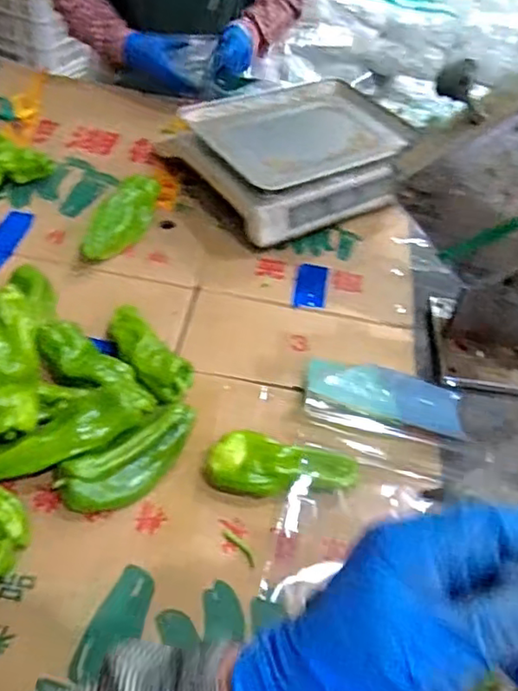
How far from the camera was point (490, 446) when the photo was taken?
0.69 meters

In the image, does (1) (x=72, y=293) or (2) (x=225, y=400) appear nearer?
(2) (x=225, y=400)

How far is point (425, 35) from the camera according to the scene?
1.79 m

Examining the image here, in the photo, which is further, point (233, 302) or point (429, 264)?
point (429, 264)

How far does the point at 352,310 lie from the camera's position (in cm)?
82.7

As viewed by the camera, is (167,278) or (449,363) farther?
(167,278)

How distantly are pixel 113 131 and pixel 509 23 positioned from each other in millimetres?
1340

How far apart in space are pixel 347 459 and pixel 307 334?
0.21 m

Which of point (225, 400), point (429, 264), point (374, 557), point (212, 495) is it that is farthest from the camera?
point (429, 264)

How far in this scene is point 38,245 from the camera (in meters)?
0.86

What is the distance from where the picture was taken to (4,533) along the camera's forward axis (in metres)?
0.54

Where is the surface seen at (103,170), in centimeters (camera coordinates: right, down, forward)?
(-25.2, -28.3, 99.0)

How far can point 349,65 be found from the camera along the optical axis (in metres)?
1.74

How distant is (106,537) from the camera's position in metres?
0.57

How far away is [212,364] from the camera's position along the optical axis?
734mm

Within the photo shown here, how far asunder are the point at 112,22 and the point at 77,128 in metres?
0.20

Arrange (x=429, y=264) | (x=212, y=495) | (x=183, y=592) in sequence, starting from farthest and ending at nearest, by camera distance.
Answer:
(x=429, y=264), (x=212, y=495), (x=183, y=592)

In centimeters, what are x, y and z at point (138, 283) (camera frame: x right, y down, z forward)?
(-16.1, -8.2, 81.8)

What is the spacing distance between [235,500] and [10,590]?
214mm

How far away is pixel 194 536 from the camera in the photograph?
585 mm

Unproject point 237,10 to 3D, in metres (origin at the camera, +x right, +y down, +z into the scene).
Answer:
(-0.039, -0.613, 1.112)

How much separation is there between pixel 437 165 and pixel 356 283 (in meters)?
0.28

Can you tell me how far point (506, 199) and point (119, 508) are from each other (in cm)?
47.9
